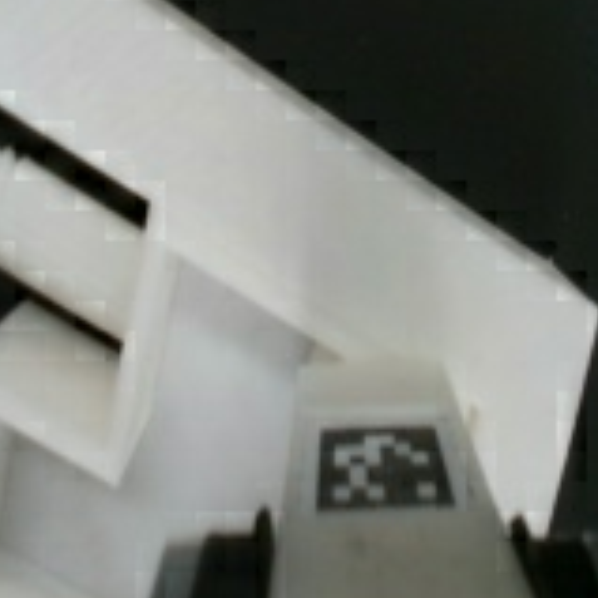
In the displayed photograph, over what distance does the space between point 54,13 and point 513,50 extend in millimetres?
104

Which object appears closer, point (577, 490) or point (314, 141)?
point (314, 141)

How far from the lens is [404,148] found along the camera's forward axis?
148 millimetres

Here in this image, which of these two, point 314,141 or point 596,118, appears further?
point 596,118

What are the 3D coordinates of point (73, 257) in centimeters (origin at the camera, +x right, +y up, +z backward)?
(-5.0, 0.5, -13.7)

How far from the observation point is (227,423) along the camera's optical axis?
156 mm

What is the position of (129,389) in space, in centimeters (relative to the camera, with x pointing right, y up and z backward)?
(-3.5, -1.1, -12.8)

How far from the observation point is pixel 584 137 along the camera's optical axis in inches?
5.76

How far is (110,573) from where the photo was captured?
161 mm

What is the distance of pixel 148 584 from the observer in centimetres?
16.2

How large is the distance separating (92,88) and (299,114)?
0.040 m

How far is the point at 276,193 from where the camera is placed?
122 millimetres

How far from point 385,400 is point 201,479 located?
0.072m

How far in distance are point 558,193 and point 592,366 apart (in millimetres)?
29

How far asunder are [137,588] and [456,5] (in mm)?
118

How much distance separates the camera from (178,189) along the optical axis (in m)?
0.122

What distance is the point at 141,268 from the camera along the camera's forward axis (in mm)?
125

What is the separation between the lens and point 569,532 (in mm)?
160

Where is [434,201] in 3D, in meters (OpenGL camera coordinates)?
(0.028, 0.012, -0.122)

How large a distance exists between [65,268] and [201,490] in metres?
0.046
